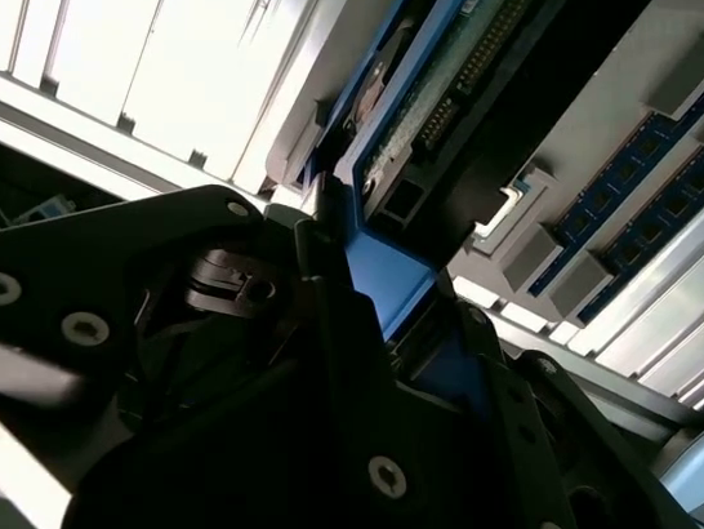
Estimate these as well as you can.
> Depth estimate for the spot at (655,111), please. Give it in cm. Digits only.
25.0
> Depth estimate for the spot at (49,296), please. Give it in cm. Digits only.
6.8
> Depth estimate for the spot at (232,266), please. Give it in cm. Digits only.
10.4
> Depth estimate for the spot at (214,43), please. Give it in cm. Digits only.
23.8
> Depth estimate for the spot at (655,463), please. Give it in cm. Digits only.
37.7
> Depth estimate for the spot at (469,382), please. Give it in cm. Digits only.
10.2
